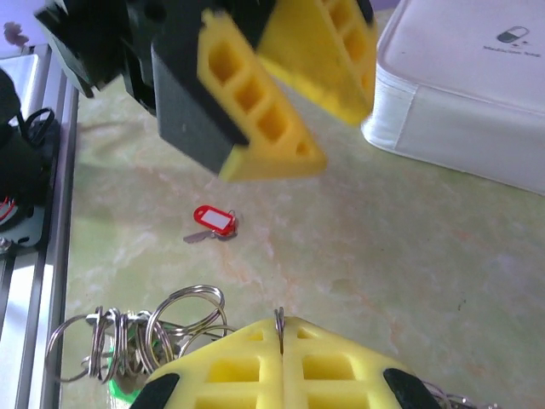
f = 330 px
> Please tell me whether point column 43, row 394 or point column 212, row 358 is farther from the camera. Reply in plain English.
In this photo, of point column 43, row 394 and point column 212, row 358, the more distant one is point column 43, row 394.
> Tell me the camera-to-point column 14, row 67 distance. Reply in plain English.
Measured from the camera, point column 14, row 67 is 52.2 cm away.
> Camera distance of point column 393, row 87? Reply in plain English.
Point column 393, row 87 sits 32.7 cm from the camera.
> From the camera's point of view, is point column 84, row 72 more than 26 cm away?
No.
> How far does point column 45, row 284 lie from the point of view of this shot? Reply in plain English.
Relative to the camera, point column 45, row 284 sits at a depth of 30.9 cm.
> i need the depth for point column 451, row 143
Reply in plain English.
From the viewpoint of this photo, point column 451, row 143 is 34.1 cm away.
